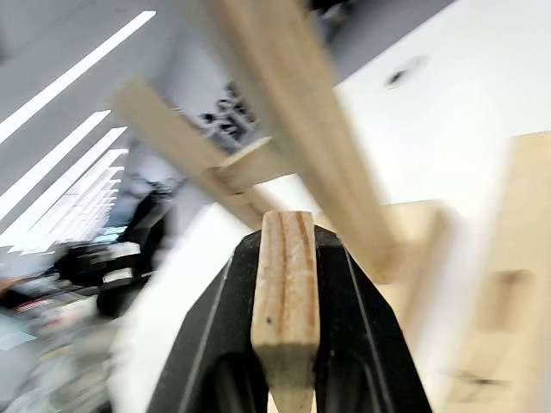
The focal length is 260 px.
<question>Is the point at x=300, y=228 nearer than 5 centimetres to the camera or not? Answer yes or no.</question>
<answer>no</answer>
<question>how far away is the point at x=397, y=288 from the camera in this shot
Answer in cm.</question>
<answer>17.2 centimetres</answer>
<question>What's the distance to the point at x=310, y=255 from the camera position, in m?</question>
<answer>0.066 metres</answer>
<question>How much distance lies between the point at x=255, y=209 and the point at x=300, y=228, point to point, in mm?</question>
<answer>165 millimetres</answer>
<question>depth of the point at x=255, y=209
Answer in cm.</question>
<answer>23.5 centimetres</answer>
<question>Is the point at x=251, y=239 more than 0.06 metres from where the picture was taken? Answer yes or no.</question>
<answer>yes</answer>
